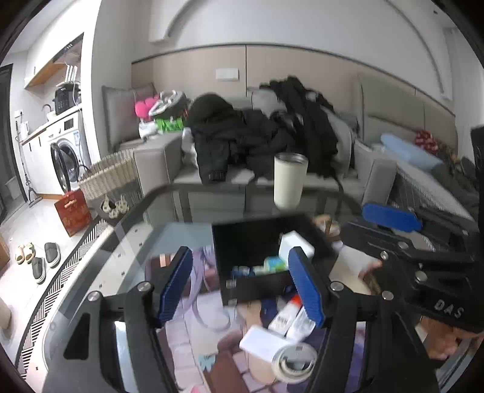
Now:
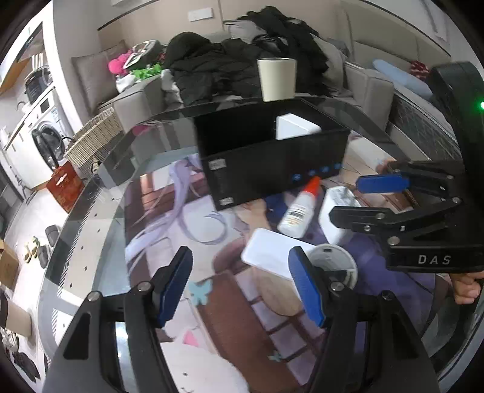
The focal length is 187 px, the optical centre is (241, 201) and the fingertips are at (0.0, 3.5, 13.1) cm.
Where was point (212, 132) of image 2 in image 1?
[228, 237]
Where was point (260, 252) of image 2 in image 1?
[252, 342]
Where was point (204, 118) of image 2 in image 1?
[222, 227]
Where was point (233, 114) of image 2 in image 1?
[246, 227]
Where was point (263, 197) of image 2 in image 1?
[260, 299]
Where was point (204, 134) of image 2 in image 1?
[220, 240]
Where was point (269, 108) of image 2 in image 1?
[277, 223]
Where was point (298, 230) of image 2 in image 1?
[282, 331]
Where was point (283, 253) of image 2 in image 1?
[269, 345]
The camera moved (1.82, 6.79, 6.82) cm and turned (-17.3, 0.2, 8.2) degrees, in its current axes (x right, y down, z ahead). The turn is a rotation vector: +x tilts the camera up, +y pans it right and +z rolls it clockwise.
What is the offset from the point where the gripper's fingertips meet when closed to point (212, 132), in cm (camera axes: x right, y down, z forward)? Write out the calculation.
Same point in image 1: (228, 237)
Lens distortion: too large to triangulate
Depth by eye ≈ 25.3 cm
Right of the camera ≈ -4.1 cm
Down from the camera ≈ -9.9 cm
Offset = (right, down, depth) - fingertips = (-4.1, -9.9, 25.3) - (0.0, 3.5, 13.1) = (-4.1, -13.4, 12.2) cm
Between the fingers? no
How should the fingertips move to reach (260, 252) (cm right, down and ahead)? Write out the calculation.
Same point in image 1: (252, 342)
Lens distortion: too large to triangulate
Depth by eye ≈ 16.5 cm
Right of the camera ≈ 1.7 cm
Down from the camera ≈ 4.7 cm
Offset = (right, down, depth) - fingertips = (1.7, 4.7, 16.5) - (0.0, 3.5, 13.1) = (1.7, 1.2, 3.4) cm
Between the fingers? no
